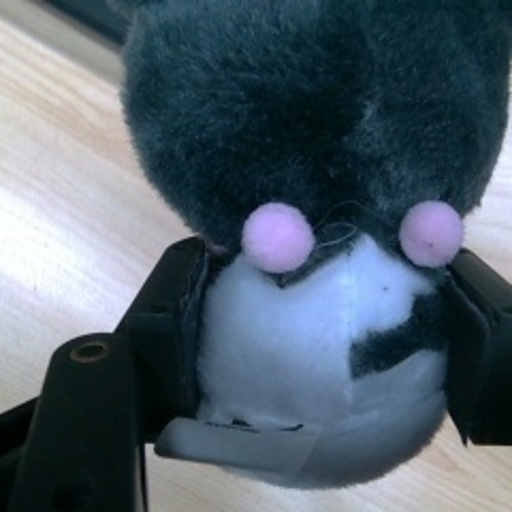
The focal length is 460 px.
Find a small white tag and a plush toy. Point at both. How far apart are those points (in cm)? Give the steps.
Small white tag: at (210, 442), depth ≈ 7.4 cm
Plush toy: at (316, 107), depth ≈ 7.0 cm
Offset in the image plane ≈ 5.5 cm
Depth offset = 7.4 - 7.0 = 0.4 cm
Total distance = sqrt(offset in the image plane^2 + depth offset^2) = sqrt(5.5^2 + 0.4^2) = 5.5 cm
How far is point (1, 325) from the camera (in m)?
0.236
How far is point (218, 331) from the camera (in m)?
0.082
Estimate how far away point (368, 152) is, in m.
0.072
